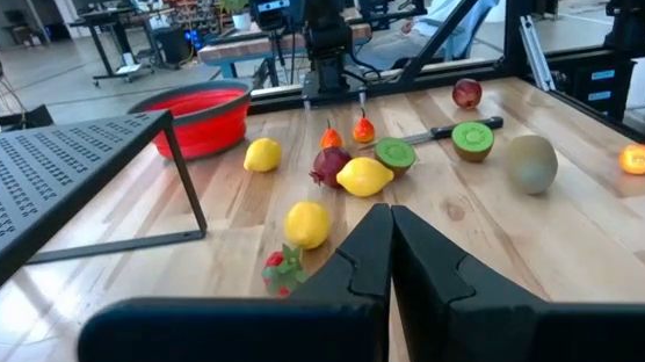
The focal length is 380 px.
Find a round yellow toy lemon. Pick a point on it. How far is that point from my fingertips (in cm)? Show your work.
Where the fingertips would meet: pixel (392, 229), depth ≈ 11.0 cm
Round yellow toy lemon: pixel (306, 218), depth ≈ 34.6 cm
Ahead = object depth − fingertip depth = 34.6 − 11.0 = 23.6 cm
Right of the fingertips ≈ -5.6 cm
Down from the fingertips ≈ 3.1 cm
Straight-line distance = √(ahead² + right² + down²) = √(23.6² + (-5.6)² + 3.1²) = 24.5 cm
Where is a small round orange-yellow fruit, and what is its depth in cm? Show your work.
Position in the image: (637, 159)
Opposite edges: (638, 144), (638, 174)
Size in pixels = 174 − 144 = 30 px
Real size ≈ 3.2 cm
Depth = focal length × real size ÷ size in pixels = 380 × 3.2 ÷ 30 = 40.5 cm
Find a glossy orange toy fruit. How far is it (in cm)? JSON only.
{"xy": [363, 131], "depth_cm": 54.7}
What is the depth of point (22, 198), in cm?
22.1
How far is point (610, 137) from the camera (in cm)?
47.3
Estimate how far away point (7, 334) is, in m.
0.311
